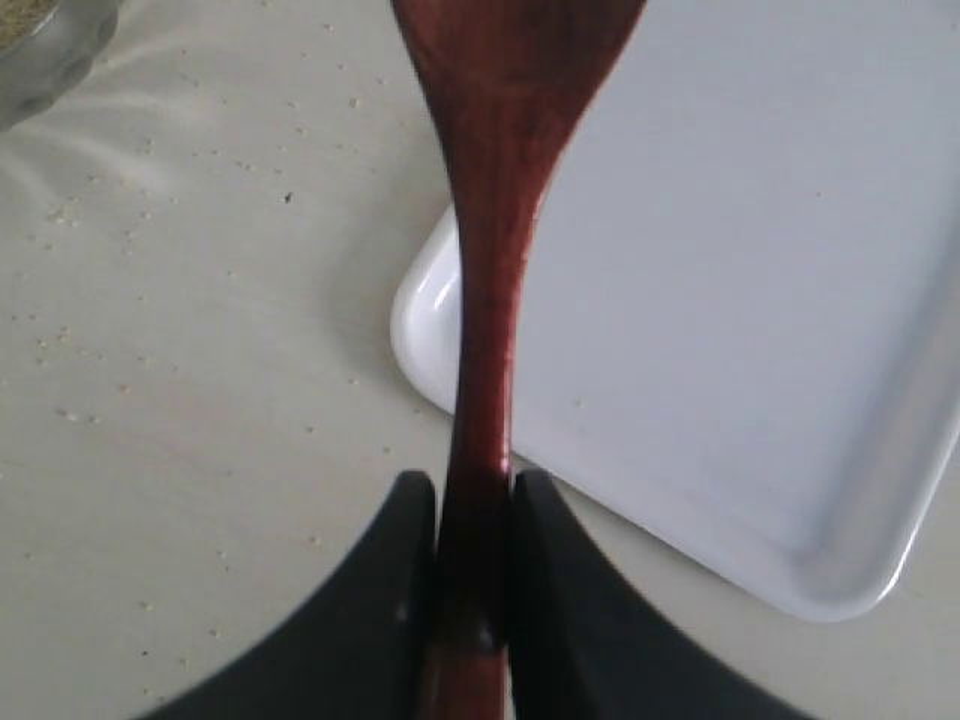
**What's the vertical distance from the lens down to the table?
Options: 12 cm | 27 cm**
27 cm

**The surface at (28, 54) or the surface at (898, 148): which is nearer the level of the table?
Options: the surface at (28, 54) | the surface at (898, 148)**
the surface at (898, 148)

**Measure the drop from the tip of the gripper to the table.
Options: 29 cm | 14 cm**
14 cm

